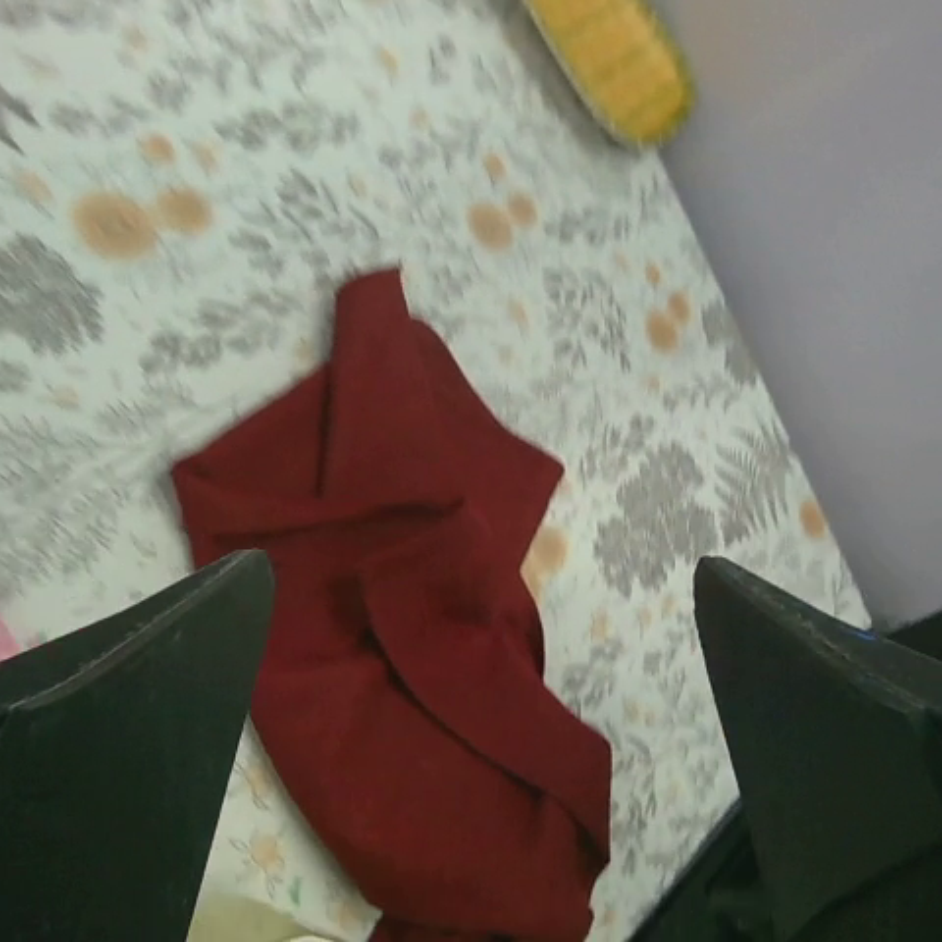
Input: The gripper needs to line up with the red cloth at [420, 744]; what side-to-side move does that take?
A) left 3.4 centimeters
B) right 3.4 centimeters
Output: A
Input: What is the depth gap between the gripper fingertips and the red cloth at [420, 744], along the approach direction only?
A) 7.0 centimeters
B) 2.8 centimeters
C) 4.4 centimeters
Output: A
